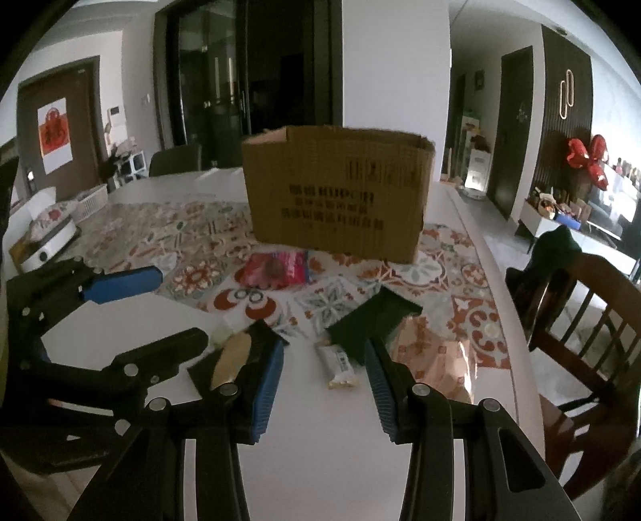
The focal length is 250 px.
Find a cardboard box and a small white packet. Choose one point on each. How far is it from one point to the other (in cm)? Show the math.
Cardboard box: pixel (330, 188), depth ≈ 27.0 cm
Small white packet: pixel (335, 359), depth ≈ 19.3 cm
Difference across the image ≈ 16.7 cm
Depth difference = 27.0 - 19.3 = 7.7 cm
Straight-line distance = sqrt(difference across the image^2 + depth difference^2) = sqrt(16.7^2 + 7.7^2) = 18.4 cm
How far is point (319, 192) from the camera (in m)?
0.277
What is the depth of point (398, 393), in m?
0.076
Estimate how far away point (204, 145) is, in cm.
161.7
